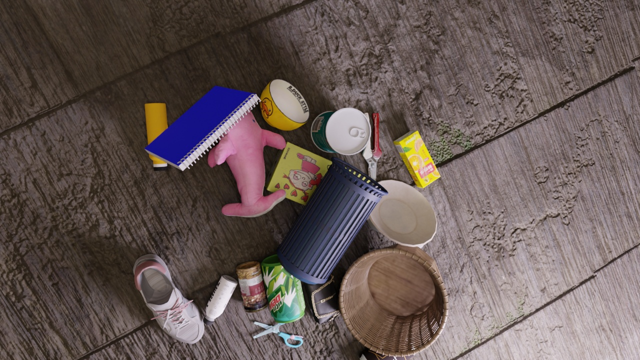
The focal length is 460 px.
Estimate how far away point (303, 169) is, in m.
1.028
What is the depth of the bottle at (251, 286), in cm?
106.7
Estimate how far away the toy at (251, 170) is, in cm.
97.5
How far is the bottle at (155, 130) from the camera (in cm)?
99.1
